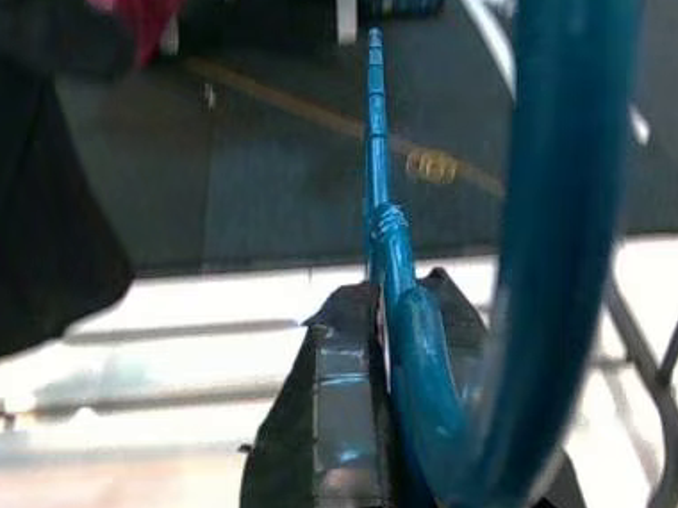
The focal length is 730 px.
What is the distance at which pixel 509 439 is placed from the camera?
5.7 centimetres

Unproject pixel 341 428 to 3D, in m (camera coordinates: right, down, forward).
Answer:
(0.000, 0.017, 0.070)

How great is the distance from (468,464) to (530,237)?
0.019m

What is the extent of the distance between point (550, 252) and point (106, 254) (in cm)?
81.0

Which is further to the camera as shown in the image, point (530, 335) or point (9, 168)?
point (9, 168)

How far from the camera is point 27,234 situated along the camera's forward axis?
28.38 inches

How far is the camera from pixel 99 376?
1033 mm

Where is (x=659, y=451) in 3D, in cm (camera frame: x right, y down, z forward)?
(40.6, 25.1, 94.3)

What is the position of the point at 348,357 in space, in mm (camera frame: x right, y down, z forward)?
(1, 11, 79)

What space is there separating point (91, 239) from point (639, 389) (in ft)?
2.444

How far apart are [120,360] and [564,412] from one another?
1.062 metres

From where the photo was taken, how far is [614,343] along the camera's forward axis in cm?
101.1

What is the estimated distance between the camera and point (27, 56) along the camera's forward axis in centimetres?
60.3

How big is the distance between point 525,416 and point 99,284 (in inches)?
32.37

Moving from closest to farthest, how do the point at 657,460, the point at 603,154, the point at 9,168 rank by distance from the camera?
the point at 603,154 < the point at 9,168 < the point at 657,460

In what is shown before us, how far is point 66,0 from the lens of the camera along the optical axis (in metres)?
0.602

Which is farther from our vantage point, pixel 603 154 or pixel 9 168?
pixel 9 168

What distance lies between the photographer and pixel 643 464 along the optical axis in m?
0.931

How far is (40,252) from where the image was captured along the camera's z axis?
743 mm

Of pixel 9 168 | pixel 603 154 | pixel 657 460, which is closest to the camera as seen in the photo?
pixel 603 154

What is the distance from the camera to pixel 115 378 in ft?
3.377

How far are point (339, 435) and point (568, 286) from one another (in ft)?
0.089
